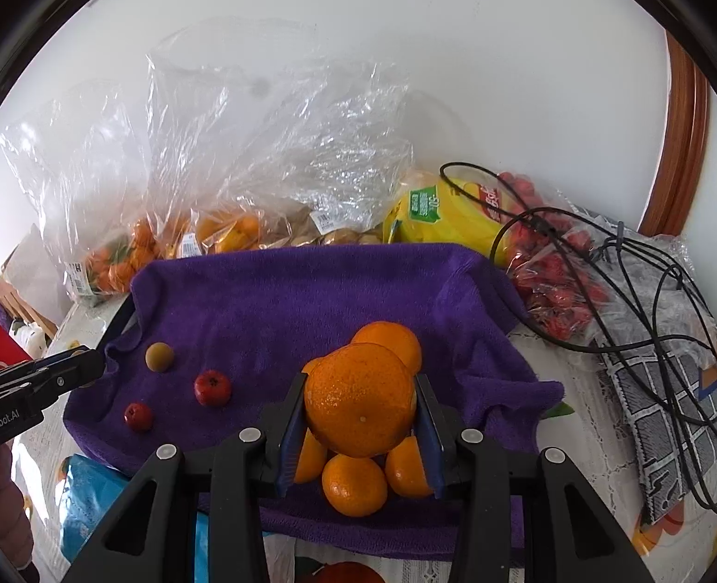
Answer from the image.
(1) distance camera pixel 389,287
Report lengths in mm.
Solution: Approx. 235 millimetres.
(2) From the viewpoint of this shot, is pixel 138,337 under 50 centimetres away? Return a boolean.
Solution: True
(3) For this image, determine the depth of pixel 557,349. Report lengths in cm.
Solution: Approx. 17.8 centimetres.
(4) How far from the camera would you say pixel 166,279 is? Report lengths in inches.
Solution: Approx. 10.3 inches.
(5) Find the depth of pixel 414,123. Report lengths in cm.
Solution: Approx. 27.0 centimetres.
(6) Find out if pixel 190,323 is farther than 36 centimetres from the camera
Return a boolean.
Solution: False
